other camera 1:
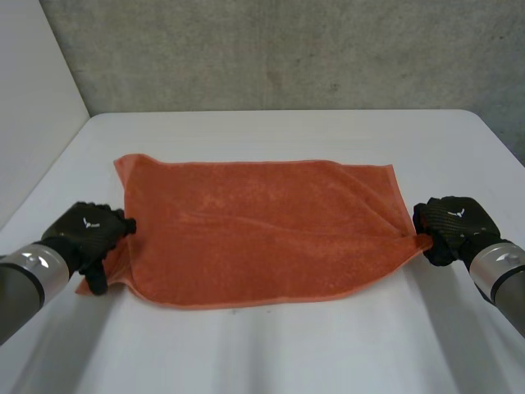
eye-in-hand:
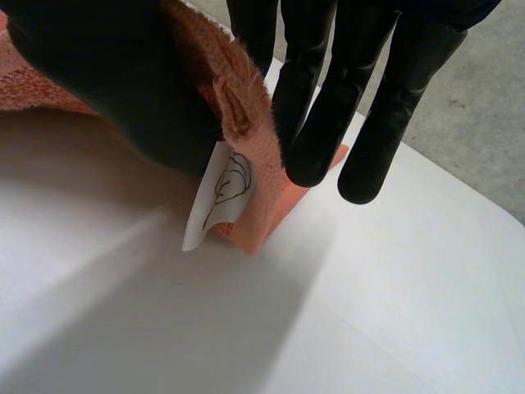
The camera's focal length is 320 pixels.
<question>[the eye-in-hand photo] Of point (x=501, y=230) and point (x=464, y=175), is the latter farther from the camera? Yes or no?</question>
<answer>yes</answer>
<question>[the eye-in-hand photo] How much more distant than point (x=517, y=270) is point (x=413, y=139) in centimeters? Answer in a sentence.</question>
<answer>I'd say 25.0 centimetres.</answer>
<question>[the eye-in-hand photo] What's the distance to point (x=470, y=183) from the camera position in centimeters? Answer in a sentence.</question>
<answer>It's 61.9 centimetres away.</answer>
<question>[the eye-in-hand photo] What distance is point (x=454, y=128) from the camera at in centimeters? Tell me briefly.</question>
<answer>Approximately 60.0 centimetres.</answer>
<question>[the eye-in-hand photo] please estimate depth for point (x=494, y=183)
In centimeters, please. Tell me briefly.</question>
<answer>Depth: 60.4 centimetres.</answer>
